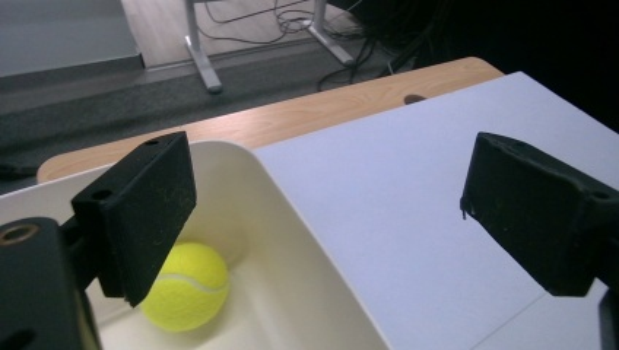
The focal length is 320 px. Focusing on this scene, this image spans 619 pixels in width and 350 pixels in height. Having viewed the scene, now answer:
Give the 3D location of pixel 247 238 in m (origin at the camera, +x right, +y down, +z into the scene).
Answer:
(-0.054, 0.055, 0.277)

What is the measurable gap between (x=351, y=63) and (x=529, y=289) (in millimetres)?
1725

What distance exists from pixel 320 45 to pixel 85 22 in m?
1.235

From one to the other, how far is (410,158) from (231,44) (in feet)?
5.749

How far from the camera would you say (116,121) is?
1.359 meters

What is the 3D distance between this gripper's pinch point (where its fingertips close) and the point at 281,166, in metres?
0.285

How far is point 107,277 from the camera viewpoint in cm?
6.8

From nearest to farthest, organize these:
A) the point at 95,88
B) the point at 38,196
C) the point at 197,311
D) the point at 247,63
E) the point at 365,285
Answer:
the point at 38,196 → the point at 197,311 → the point at 365,285 → the point at 95,88 → the point at 247,63

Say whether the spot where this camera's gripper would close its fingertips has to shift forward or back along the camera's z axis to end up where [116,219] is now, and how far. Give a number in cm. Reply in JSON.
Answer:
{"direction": "back", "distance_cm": 4.5}

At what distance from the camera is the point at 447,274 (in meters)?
0.322

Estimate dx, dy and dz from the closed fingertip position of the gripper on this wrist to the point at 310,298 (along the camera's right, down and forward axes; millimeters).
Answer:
(-4, 84, 95)

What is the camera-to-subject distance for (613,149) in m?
0.498

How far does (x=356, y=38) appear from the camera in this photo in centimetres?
212.6

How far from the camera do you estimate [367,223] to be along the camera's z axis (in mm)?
350

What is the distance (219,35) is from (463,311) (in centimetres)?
203.6

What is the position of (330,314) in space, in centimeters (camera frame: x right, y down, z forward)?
(1.2, 8.0, 18.1)

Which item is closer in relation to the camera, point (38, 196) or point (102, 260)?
point (102, 260)

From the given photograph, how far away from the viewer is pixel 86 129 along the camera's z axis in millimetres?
1313

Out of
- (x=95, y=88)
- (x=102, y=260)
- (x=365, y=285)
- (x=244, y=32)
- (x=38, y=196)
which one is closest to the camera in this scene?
(x=102, y=260)

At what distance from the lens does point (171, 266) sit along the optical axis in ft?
0.764

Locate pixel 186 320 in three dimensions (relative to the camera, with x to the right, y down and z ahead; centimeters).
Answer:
(-9.1, 10.7, 23.2)

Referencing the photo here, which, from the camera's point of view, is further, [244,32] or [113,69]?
[244,32]

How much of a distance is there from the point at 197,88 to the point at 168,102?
0.558 ft

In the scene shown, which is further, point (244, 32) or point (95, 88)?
point (244, 32)

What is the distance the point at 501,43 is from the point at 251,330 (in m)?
1.527

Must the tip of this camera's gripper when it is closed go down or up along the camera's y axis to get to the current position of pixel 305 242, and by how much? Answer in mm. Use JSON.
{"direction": "down", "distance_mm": 43}

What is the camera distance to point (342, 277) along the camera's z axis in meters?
0.154
